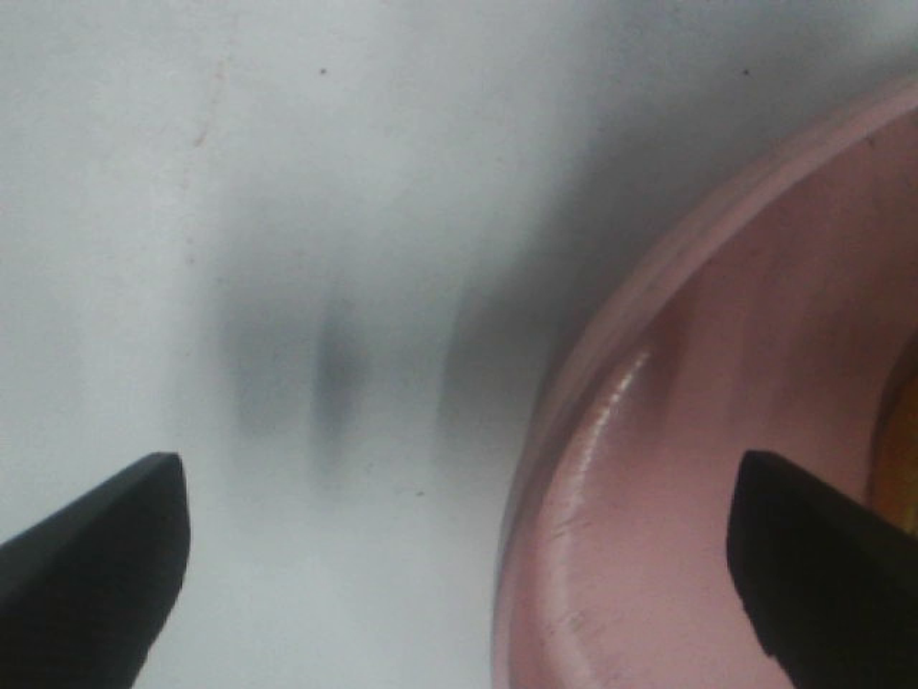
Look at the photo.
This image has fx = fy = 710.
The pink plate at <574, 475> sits 3.8 centimeters from the gripper's fingertips.
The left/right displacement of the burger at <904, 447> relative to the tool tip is 9.0 centimeters right.
